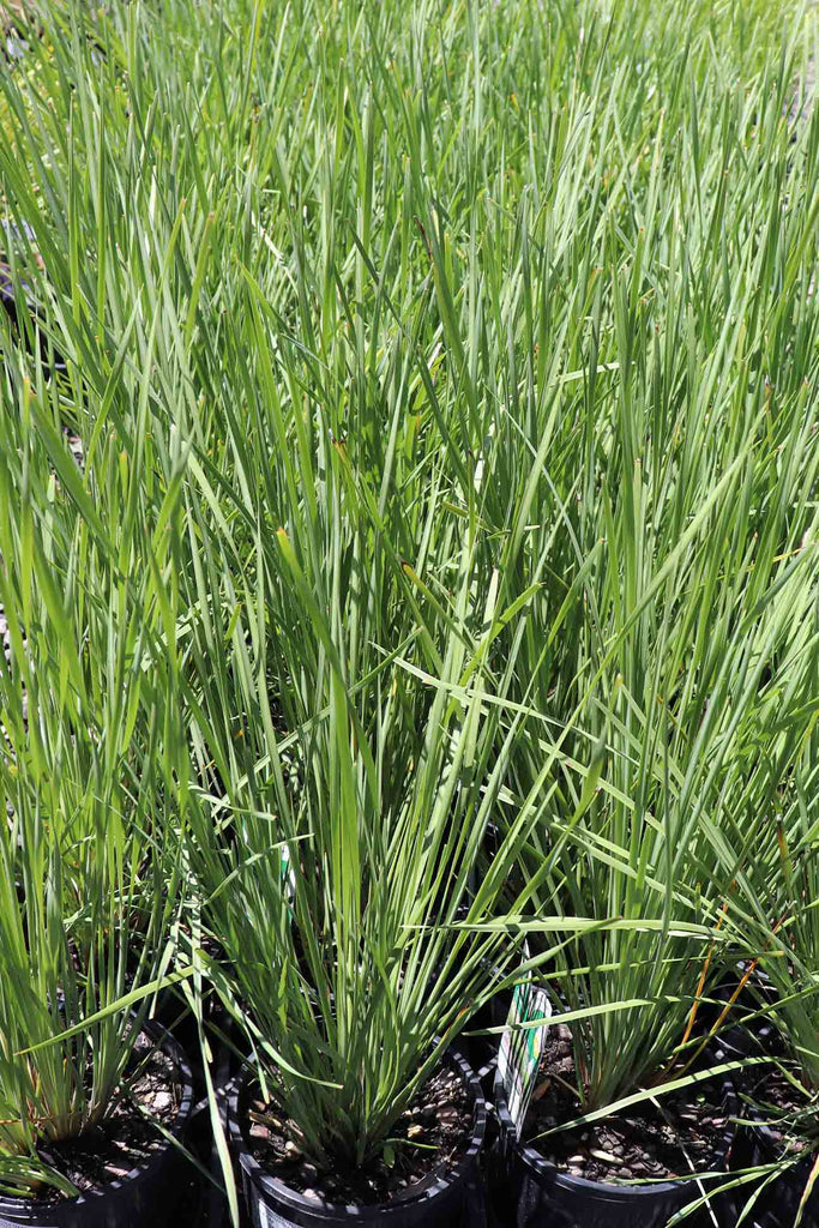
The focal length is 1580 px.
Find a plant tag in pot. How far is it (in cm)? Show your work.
Pixel: (523, 1049)
Edges: (517, 1136), (530, 982)
Span in the image = sqrt((530 - 517)^2 + (1136 - 982)^2) = 155 px
True span ≈ 10.7 cm
Distance = focal length * true span / span in the image = 1580 * 10.7 / 155 = 109.1 cm
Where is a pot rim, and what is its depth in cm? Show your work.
Pixel: (365, 1210)
Edges: (247, 1173), (482, 1143)
Span in the image = sqrt((482 - 247)^2 + (1173 - 1143)^2) = 237 px
True span ≈ 15.9 cm
Distance = focal length * true span / span in the image = 1580 * 15.9 / 237 = 106.0 cm
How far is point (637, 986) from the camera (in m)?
1.083
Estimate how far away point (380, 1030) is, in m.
1.039
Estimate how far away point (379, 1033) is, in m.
1.039
